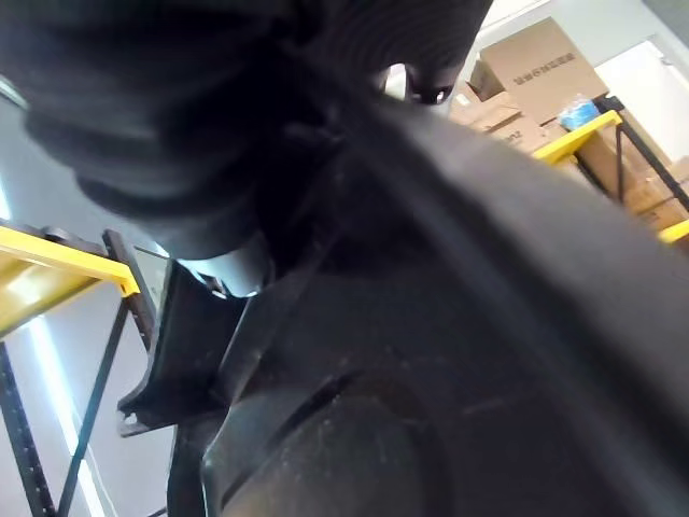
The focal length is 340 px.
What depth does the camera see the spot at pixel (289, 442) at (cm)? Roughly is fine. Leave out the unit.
13
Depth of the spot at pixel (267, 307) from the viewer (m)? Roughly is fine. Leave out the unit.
0.13
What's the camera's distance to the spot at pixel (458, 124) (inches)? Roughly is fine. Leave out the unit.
3
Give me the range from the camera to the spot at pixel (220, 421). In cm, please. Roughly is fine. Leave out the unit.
18
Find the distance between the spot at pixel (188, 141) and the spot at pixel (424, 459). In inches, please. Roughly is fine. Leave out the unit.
4
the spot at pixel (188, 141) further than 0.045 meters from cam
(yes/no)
Yes.
